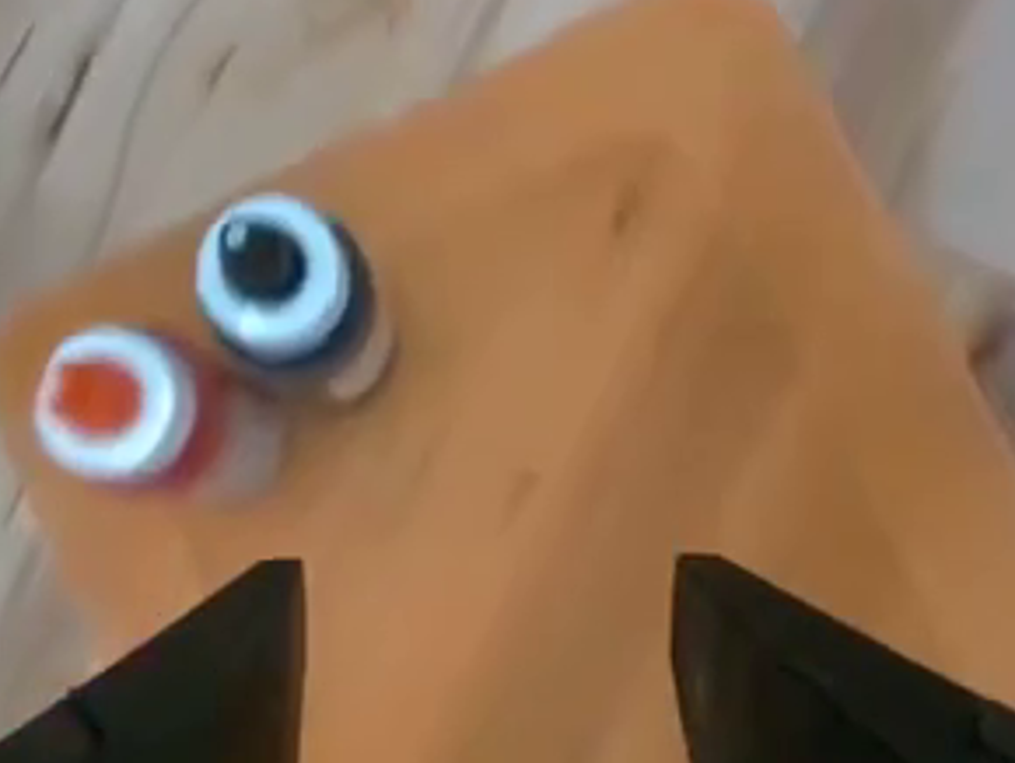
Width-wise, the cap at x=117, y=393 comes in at 2.9 centimeters.
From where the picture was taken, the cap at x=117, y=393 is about 20.5 centimeters away.
